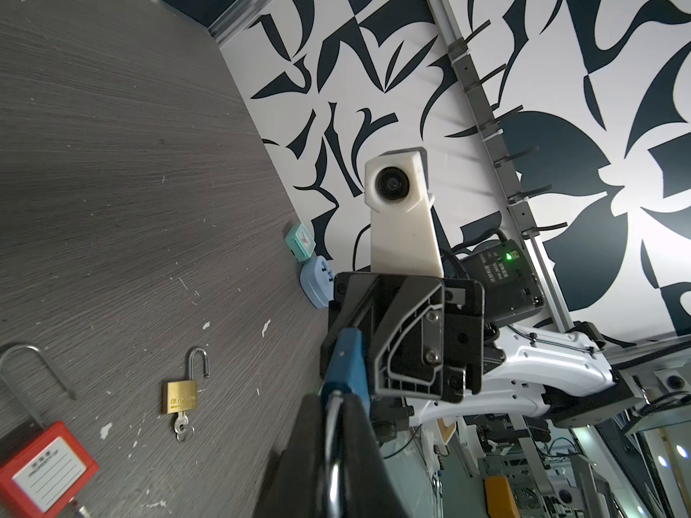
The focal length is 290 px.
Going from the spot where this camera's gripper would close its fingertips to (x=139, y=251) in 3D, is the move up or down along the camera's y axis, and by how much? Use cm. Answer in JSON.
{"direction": "up", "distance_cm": 5.6}

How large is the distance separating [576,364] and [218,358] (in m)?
0.423

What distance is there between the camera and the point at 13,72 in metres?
0.253

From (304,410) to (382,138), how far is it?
0.662 metres

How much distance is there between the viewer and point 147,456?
257mm

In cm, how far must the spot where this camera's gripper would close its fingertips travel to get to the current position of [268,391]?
36.1

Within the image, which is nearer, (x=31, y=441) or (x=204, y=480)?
(x=31, y=441)

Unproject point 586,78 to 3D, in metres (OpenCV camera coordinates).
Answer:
(0.447, -0.315, 0.553)

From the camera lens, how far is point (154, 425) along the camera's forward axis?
270 mm

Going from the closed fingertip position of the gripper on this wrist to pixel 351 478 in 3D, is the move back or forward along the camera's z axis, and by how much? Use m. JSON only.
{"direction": "back", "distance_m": 0.033}

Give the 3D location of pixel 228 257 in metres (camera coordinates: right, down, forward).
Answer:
(-0.179, -0.003, 0.433)

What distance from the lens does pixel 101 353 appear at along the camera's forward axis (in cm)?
24.9

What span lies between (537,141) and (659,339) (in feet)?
1.527

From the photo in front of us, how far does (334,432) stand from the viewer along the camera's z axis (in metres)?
0.080

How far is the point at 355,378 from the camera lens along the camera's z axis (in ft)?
0.345

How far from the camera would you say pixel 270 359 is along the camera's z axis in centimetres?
44.2

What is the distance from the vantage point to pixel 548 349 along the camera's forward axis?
35.0cm

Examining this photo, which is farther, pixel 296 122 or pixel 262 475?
pixel 296 122

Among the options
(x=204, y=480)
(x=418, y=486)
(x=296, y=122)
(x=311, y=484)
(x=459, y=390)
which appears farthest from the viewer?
(x=418, y=486)

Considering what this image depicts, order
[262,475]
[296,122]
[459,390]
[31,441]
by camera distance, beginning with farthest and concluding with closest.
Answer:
[296,122]
[262,475]
[31,441]
[459,390]

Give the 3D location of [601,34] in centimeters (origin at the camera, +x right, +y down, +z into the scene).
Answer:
(45.8, -37.7, 53.2)

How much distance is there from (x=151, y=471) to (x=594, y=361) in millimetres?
494

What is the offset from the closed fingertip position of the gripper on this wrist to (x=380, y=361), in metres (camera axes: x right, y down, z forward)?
(0.021, -0.006, 0.031)

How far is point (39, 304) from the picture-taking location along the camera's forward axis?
0.728ft

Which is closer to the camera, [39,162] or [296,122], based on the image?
[39,162]

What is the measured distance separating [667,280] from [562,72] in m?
0.440

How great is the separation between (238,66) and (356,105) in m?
0.316
